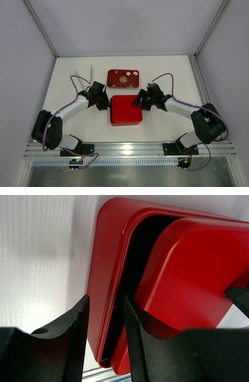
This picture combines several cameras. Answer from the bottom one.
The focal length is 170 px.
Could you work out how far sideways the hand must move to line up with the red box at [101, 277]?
4mm left

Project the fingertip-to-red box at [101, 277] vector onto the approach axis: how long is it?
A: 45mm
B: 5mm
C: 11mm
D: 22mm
D: 22mm

